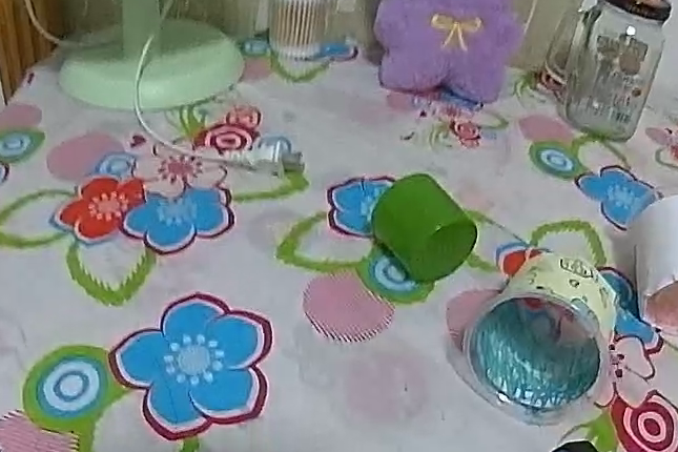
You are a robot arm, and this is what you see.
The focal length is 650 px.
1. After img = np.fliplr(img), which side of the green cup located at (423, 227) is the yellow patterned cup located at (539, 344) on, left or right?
Left
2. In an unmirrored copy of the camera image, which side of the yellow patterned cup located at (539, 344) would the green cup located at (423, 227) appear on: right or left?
Left
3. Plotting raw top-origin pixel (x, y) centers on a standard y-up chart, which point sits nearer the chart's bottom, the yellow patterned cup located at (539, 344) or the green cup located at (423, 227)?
The green cup
